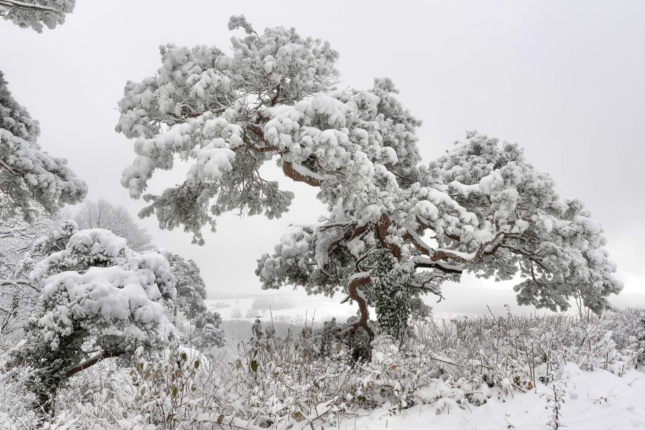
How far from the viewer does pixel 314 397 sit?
9.91ft

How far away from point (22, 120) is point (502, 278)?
52.6 ft

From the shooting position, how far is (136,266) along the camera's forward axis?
7.36 meters

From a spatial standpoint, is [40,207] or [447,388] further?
[40,207]

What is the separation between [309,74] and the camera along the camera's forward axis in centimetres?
714

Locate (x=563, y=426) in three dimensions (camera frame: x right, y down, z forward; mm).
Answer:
(1823, 1602, 2555)

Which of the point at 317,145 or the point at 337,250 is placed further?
the point at 337,250

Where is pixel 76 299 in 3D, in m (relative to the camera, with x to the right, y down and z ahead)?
(-4.50, 1.54, 6.18)

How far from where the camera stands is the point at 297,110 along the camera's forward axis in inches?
250

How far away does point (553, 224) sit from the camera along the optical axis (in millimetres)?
8016

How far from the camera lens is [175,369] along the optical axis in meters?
3.10

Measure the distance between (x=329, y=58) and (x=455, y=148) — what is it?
17.3 feet

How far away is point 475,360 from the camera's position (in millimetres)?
3986

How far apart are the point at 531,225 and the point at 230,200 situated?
7897 millimetres

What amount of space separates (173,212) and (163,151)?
3.59 meters

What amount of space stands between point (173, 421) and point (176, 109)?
20.7ft

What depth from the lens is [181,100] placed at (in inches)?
298

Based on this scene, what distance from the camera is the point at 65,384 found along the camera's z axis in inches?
249

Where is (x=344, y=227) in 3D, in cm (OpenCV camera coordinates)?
(72, 41, 1091)

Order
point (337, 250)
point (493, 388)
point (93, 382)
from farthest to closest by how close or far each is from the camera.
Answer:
point (337, 250)
point (93, 382)
point (493, 388)

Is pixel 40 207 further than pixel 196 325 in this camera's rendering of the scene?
No

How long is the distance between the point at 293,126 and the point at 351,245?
13.8 ft

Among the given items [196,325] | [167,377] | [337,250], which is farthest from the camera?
[196,325]
